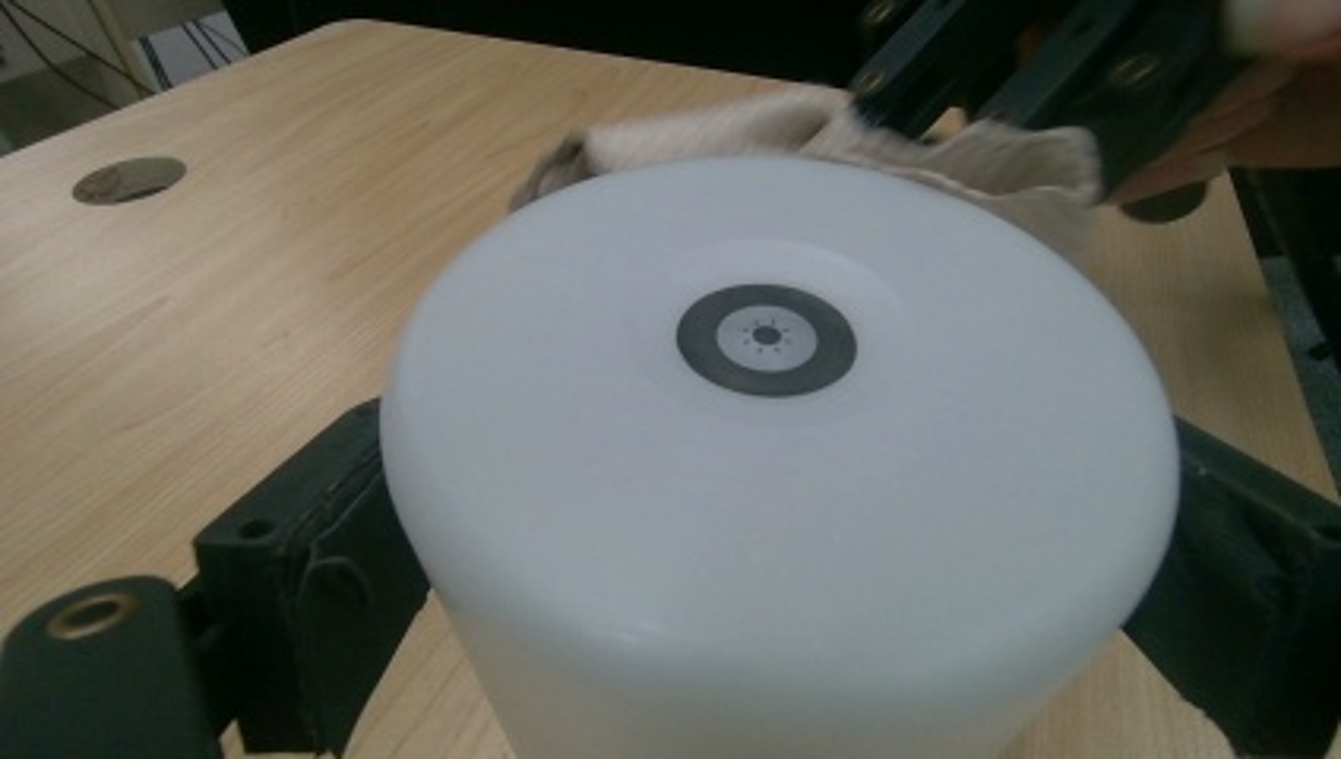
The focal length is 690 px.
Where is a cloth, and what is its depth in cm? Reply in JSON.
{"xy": [1023, 172], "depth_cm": 12.6}
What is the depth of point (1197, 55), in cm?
11.8
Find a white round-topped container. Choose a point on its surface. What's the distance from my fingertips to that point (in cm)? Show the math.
Where the fingertips would meet: pixel (729, 425), depth: about 11.4 cm
White round-topped container: pixel (779, 428), depth: about 6.1 cm
Forward = object depth - fingertip depth = 6.1 - 11.4 = -5.3 cm
Right of the fingertips: about 0.0 cm
Down from the fingertips: about -0.3 cm
Straight-line distance = sqrt(forward^2 + right^2 + down^2) = sqrt((-5.3)^2 + 0.0^2 + (-0.3)^2) = 5.3 cm
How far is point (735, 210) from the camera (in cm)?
8.3
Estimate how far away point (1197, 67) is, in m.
0.120
